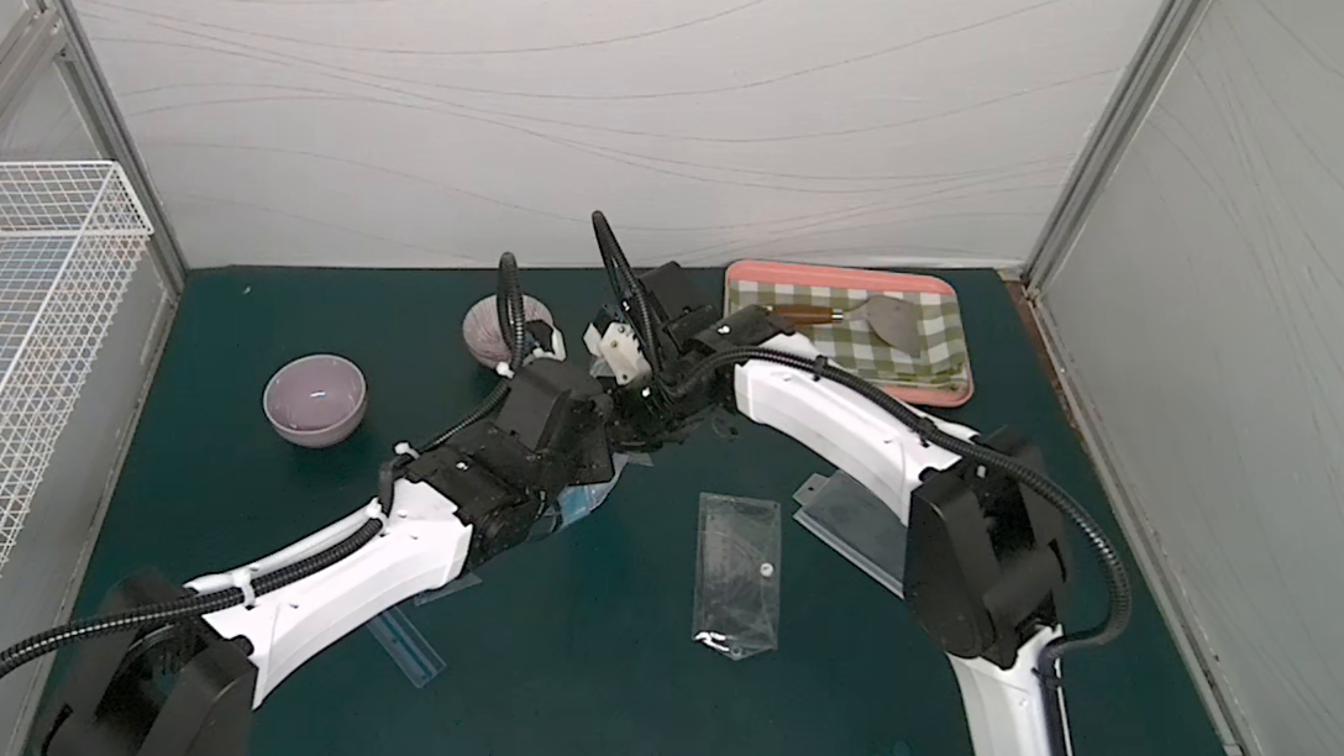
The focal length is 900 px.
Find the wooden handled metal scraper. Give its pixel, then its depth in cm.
(894, 320), 117.5 cm
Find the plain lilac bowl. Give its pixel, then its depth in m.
(316, 399), 1.070 m
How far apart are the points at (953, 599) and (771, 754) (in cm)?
35.5
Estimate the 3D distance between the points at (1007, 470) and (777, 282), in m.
0.686
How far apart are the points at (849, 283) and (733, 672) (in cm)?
56.1
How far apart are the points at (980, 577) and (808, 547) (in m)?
0.440
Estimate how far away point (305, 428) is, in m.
1.034
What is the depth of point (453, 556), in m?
0.591
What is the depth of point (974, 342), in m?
1.154
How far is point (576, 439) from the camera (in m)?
0.677
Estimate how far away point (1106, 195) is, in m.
1.130
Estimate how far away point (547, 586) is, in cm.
95.4
